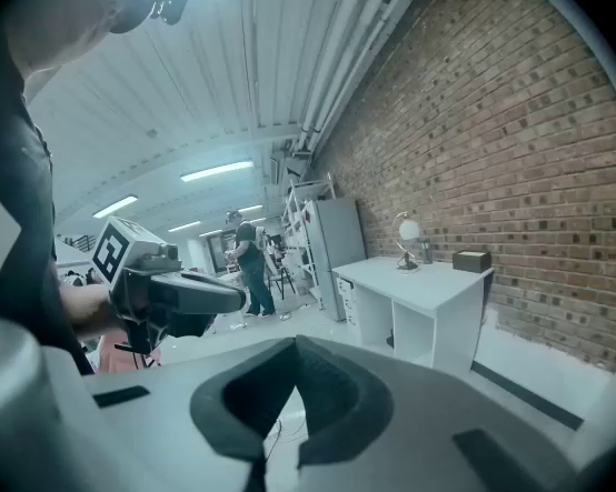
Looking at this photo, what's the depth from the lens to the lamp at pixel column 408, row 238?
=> Roughly 1.01 m.
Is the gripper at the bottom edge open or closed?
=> The gripper looks closed, with its fingertips meeting.
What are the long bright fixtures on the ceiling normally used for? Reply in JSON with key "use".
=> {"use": "lighting the room"}
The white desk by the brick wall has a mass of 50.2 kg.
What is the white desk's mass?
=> 50.2 kg
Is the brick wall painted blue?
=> No, it's brown.
